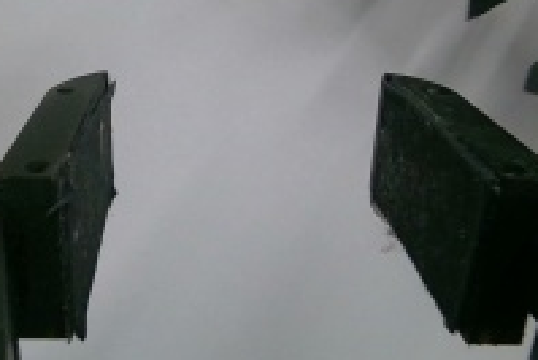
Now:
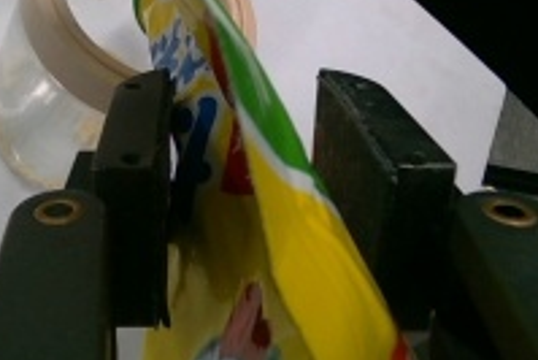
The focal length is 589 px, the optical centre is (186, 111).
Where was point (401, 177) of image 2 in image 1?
on the gripper
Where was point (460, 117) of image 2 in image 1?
out of view
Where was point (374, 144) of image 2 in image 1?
on the gripper
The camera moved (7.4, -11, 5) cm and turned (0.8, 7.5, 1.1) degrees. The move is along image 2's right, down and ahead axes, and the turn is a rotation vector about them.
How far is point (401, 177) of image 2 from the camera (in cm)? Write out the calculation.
In image 1: it moves with the camera, so can't triangulate
Depth by eye ≈ 7.7 cm
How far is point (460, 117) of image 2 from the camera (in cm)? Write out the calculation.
In image 1: out of view, so can't triangulate
Depth by eye ≈ 39.4 cm
